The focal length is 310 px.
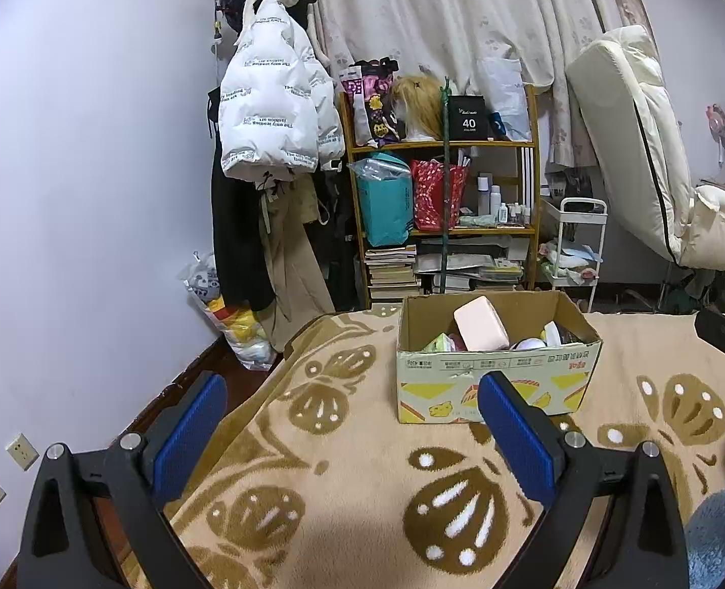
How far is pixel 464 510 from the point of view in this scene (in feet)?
0.809

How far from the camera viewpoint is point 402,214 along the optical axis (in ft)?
3.486

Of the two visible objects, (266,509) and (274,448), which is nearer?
(266,509)

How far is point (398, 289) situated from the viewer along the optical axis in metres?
1.214

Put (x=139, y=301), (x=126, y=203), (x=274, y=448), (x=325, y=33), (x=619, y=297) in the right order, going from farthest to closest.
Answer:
(x=619, y=297) > (x=325, y=33) > (x=139, y=301) > (x=126, y=203) > (x=274, y=448)

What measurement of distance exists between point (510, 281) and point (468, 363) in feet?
3.224

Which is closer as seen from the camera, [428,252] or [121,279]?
[121,279]

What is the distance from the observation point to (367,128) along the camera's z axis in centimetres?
97.0

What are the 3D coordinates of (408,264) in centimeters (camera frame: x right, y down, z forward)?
(17.2, -11.2, 116.4)

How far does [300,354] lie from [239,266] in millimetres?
516

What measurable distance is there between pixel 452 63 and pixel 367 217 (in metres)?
0.715

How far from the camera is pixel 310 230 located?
3.866 feet

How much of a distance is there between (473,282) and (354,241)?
0.503m

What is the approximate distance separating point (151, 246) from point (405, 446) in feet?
3.308

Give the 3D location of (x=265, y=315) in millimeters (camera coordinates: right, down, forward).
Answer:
(-359, 80, 1121)

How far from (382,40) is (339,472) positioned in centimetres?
139.9

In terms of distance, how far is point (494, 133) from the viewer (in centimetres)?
95.1

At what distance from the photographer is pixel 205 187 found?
1.085m

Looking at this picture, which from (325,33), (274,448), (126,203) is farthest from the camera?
(325,33)

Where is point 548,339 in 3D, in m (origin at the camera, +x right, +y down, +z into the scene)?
(0.214, 0.053, 0.310)

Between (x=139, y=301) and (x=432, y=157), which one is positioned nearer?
(x=139, y=301)

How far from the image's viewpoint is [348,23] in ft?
3.093

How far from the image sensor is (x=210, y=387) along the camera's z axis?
0.091m
